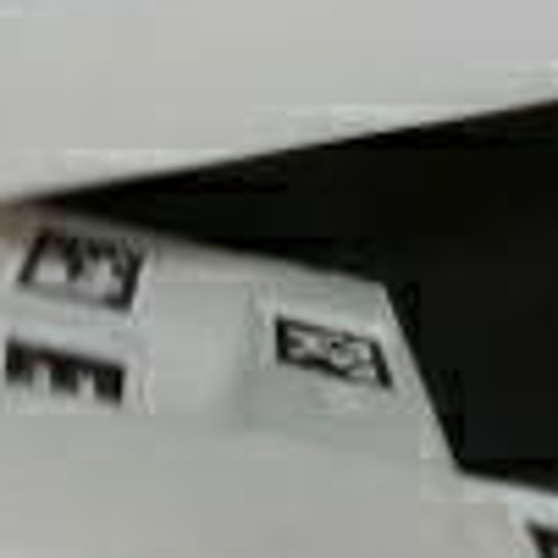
Depth comparison between the spot at pixel (450, 201) and the spot at pixel (417, 102): which is farther? -> spot at pixel (450, 201)
Tell me: the spot at pixel (113, 505) or the spot at pixel (30, 234), which is nearer the camera? -> spot at pixel (113, 505)
Is the spot at pixel (494, 312) further away from the camera than the spot at pixel (124, 555)? -> Yes.
does the spot at pixel (251, 201) sit further than 10 inches away from the lens -> No.
Measure the straight-line distance from the spot at pixel (113, 505) to the spot at pixel (417, 102). Answer in inches. Leave out the unit. -> 3.1
